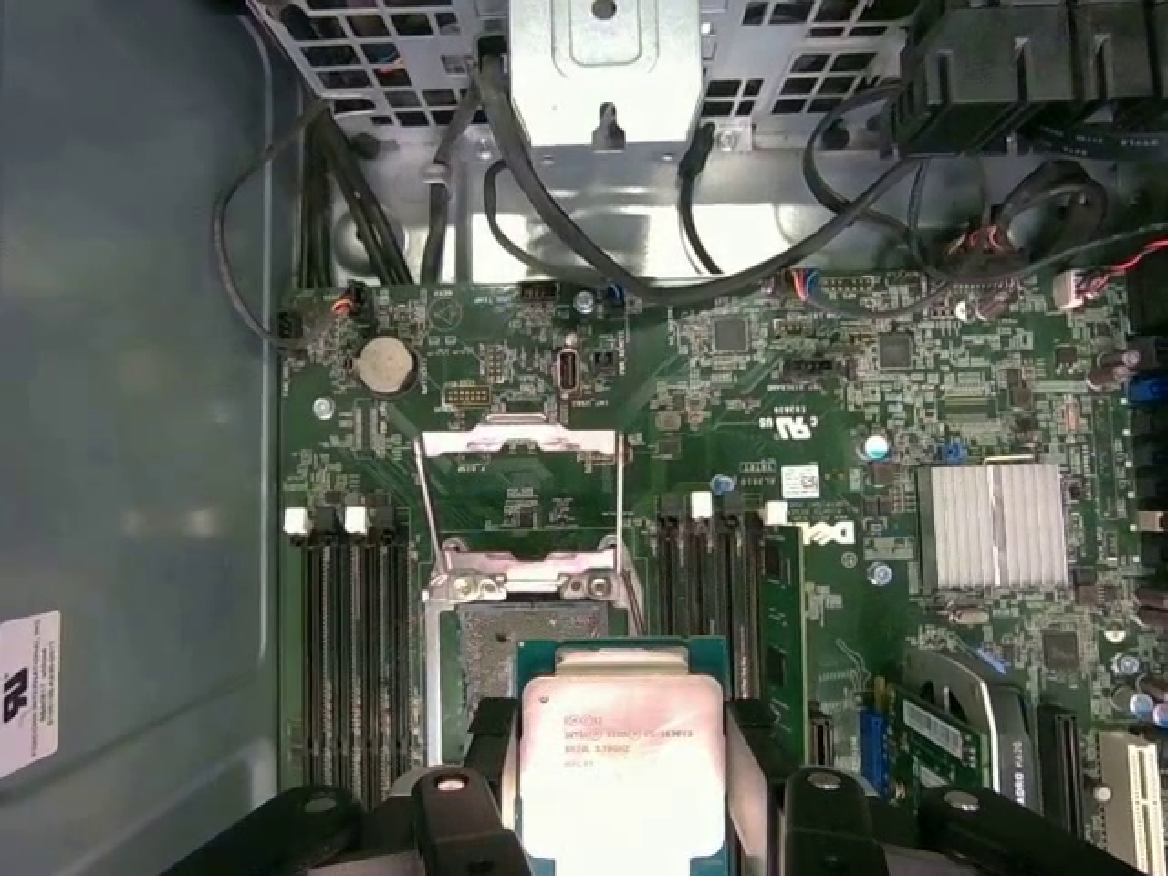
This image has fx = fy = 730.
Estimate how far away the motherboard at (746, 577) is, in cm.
25.4
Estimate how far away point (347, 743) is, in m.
0.248
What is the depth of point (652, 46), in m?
0.181
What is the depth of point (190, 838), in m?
0.204
